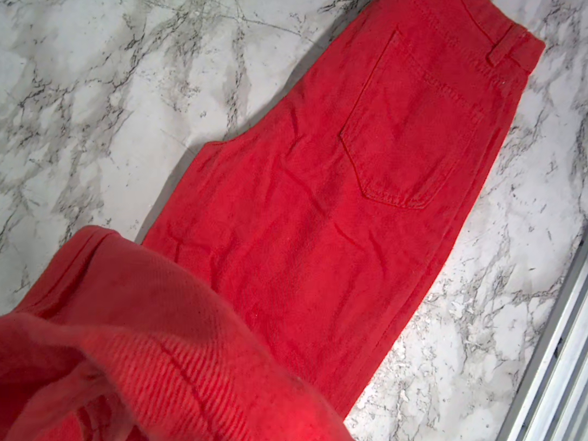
Does a 0.05 m opening suffice to grasp the stitched patch pocket at pixel column 406, row 134 across its width? Yes or no?

no

